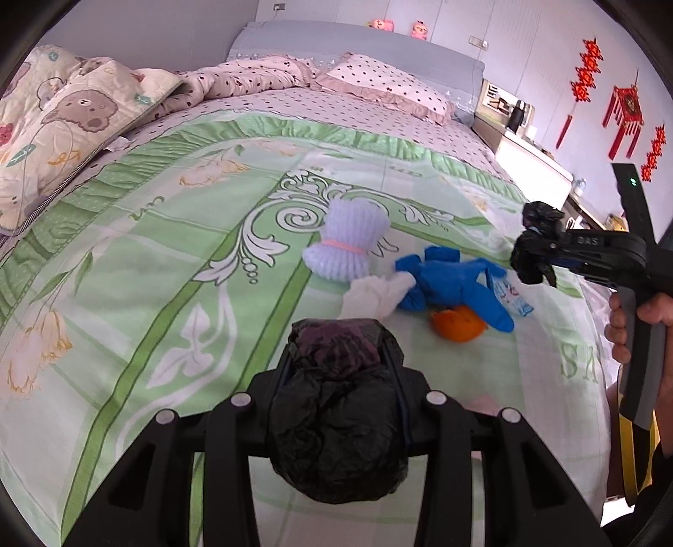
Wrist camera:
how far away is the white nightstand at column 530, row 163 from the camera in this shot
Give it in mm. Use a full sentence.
The white nightstand at column 530, row 163 has a depth from the camera of 831 mm.
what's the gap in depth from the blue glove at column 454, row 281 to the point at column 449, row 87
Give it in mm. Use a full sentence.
How much farther the point at column 449, row 87 is than the blue glove at column 454, row 281 from the camera: 1043 mm.
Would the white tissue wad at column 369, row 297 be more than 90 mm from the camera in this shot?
Yes
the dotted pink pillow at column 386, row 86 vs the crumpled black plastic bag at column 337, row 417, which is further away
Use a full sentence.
Of the dotted pink pillow at column 386, row 86 and the crumpled black plastic bag at column 337, row 417, the more distant from the viewpoint is the dotted pink pillow.
